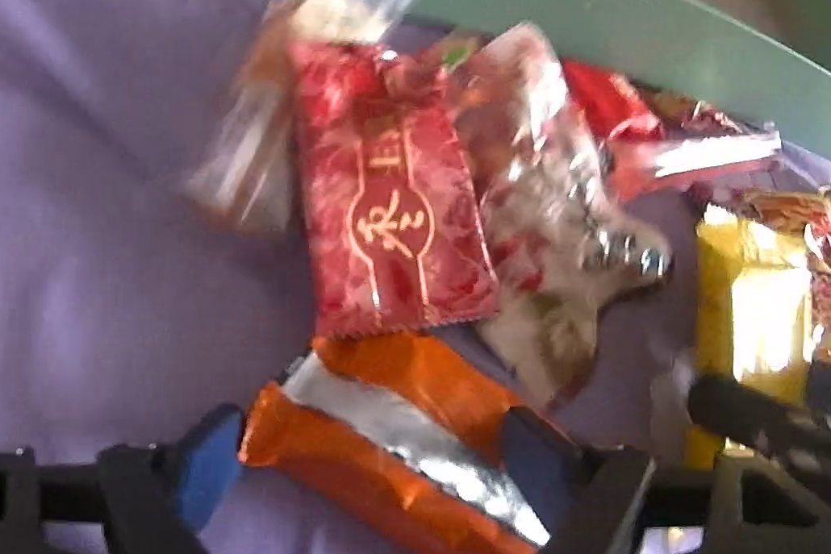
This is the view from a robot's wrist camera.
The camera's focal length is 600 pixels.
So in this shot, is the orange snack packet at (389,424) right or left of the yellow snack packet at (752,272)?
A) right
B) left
B

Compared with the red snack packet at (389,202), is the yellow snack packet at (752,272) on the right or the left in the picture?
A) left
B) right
B

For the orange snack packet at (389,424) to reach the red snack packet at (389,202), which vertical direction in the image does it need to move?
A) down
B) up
B

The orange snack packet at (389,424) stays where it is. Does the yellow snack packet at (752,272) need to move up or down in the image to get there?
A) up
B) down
B

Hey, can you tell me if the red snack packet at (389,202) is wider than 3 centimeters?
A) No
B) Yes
B

